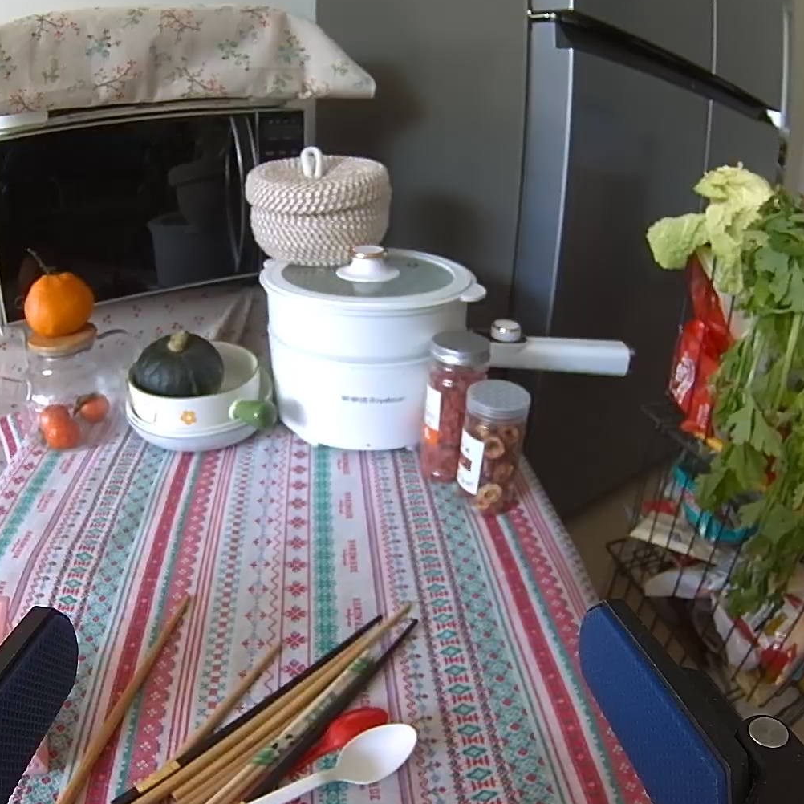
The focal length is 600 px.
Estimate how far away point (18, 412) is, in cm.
78.0
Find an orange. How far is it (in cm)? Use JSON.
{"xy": [58, 305], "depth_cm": 60.4}
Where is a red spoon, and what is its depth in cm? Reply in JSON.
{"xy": [351, 726], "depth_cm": 35.8}
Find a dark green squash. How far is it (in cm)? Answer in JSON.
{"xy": [178, 365], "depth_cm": 63.4}
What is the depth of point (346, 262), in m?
0.670
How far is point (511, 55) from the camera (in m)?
0.647
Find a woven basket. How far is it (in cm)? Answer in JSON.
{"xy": [318, 205], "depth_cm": 60.6}
